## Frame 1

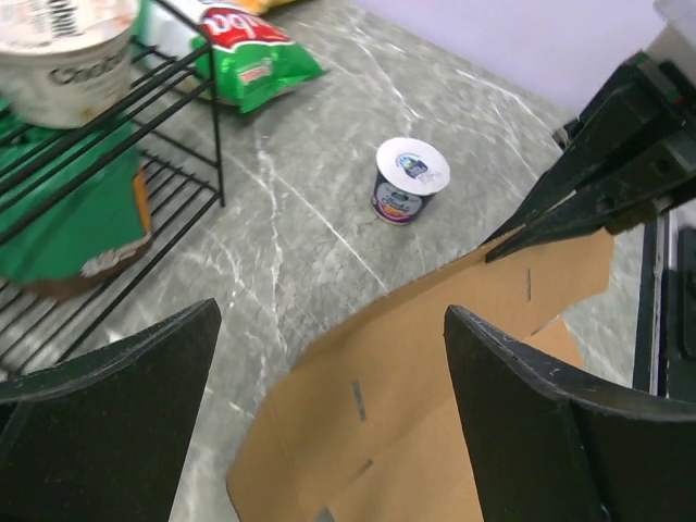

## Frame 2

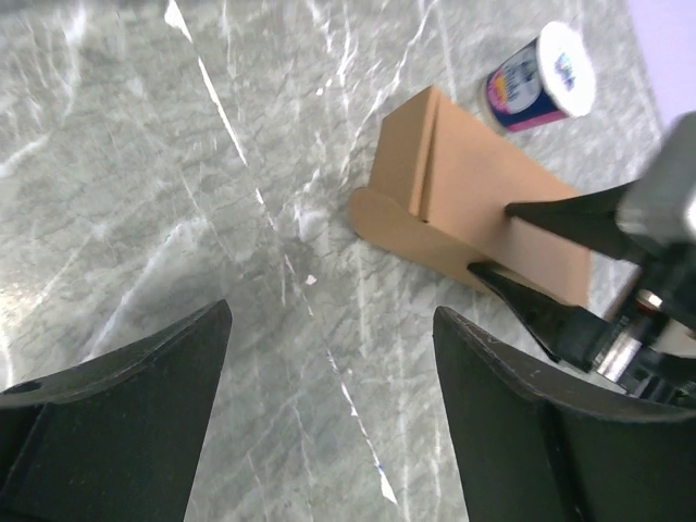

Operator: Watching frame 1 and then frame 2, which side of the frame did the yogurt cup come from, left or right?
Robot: left
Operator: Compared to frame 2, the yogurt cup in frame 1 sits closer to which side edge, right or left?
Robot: left
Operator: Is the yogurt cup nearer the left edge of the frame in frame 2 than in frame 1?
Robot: no
